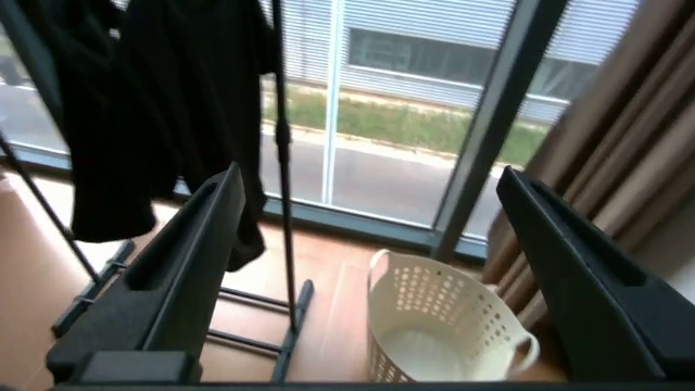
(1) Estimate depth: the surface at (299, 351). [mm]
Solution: 1139 mm
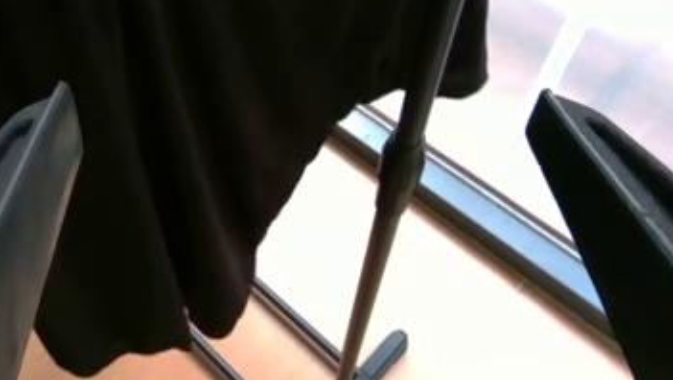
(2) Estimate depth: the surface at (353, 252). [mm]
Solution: 1305 mm
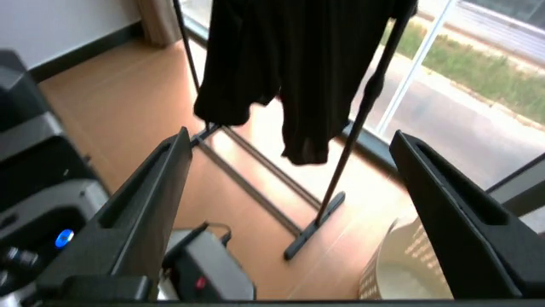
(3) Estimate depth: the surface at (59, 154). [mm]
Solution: 370 mm
